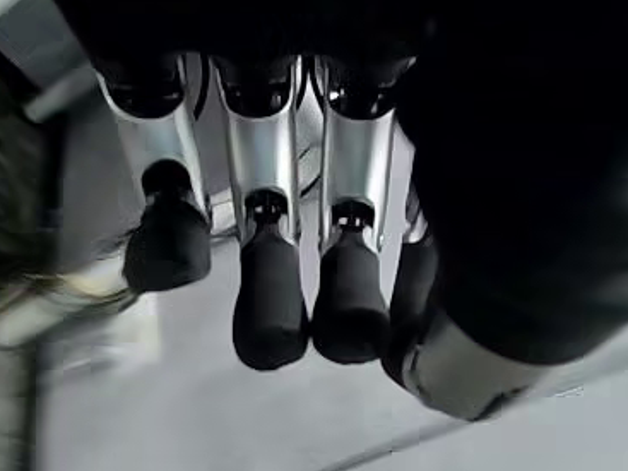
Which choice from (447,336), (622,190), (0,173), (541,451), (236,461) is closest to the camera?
(622,190)

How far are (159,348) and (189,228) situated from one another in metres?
0.701

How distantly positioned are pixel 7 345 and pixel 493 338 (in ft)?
3.152

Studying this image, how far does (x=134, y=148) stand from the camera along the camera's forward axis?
0.410 ft

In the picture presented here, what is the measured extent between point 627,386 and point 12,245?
3.039 ft

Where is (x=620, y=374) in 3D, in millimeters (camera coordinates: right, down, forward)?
(290, 132, 493)

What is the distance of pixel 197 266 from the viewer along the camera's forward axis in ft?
0.408

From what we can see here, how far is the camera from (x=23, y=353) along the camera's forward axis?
90.2 centimetres

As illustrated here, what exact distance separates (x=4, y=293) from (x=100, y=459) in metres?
0.324

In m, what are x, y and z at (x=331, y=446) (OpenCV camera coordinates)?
(0.019, 0.235, 0.575)

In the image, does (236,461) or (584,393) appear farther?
(236,461)

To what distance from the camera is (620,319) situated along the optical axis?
71 millimetres

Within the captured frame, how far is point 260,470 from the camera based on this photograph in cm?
59.7

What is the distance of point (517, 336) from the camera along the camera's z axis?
7.9cm

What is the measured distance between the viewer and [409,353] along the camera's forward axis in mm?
110

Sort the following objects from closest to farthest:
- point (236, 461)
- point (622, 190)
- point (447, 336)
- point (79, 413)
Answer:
point (622, 190), point (447, 336), point (236, 461), point (79, 413)

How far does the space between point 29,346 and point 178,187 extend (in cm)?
91.4

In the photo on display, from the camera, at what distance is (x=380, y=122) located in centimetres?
12.0

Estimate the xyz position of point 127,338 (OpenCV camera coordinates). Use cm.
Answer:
(-28.3, 15.8, 80.8)

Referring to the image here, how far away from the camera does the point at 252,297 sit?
0.123 metres

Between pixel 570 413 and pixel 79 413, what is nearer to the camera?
pixel 570 413

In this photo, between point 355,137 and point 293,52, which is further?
point 355,137

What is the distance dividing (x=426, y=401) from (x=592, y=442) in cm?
45.1
